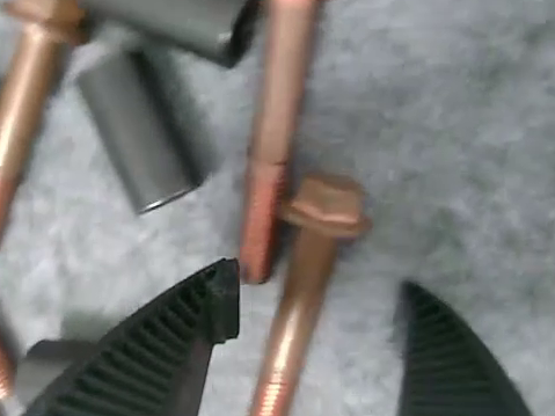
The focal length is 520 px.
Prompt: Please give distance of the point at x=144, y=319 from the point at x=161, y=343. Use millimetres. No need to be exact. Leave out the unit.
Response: 7

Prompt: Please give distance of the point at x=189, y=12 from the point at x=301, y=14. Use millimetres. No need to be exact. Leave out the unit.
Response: 23

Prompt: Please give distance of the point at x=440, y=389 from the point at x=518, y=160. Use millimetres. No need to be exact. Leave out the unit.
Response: 54

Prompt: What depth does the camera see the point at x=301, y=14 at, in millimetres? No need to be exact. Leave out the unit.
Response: 106

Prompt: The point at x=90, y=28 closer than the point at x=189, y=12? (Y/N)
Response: N.

